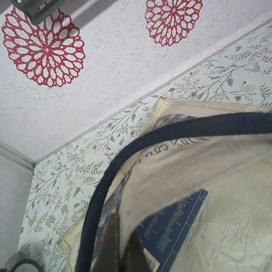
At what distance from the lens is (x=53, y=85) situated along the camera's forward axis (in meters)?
0.464

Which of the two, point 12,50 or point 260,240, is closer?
point 260,240

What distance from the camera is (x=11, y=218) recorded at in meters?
0.494

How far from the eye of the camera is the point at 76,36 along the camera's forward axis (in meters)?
0.401

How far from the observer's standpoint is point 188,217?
0.275 m

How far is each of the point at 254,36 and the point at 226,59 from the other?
0.335 ft

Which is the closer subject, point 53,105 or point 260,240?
point 260,240

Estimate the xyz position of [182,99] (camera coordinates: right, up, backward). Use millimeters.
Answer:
(137, 103, -468)

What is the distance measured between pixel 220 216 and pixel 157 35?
462mm

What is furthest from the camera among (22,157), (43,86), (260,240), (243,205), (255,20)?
(22,157)

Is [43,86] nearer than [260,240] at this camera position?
No

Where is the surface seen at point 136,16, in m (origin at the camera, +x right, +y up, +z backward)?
(-0.001, 0.307, -0.415)

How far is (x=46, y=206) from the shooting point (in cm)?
45.7

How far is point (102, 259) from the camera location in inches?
2.38

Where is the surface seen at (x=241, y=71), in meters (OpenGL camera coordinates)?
(0.283, 0.164, -0.433)

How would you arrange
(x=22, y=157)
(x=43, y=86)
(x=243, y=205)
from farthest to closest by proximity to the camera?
1. (x=22, y=157)
2. (x=43, y=86)
3. (x=243, y=205)

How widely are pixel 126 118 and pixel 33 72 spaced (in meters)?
0.309

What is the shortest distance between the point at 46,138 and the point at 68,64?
0.298m

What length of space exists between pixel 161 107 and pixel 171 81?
13.1cm

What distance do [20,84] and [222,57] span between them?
0.624m

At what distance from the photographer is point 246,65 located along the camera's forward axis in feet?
1.431

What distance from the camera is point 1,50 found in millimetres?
365

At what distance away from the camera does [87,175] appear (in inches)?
18.10
